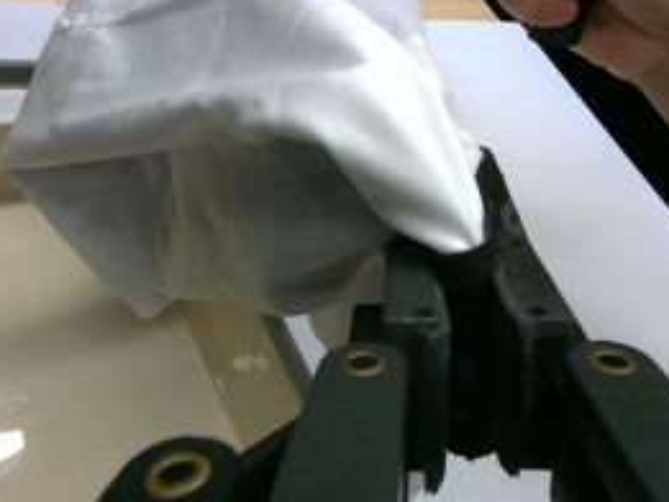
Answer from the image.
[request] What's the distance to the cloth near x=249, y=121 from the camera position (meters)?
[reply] 0.096 m
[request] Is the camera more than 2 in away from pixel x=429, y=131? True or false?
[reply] true
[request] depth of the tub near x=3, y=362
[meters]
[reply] 0.292 m
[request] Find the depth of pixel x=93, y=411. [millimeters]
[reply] 294 mm
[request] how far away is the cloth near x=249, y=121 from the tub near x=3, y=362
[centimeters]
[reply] 25.4 cm
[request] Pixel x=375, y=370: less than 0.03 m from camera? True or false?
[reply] false
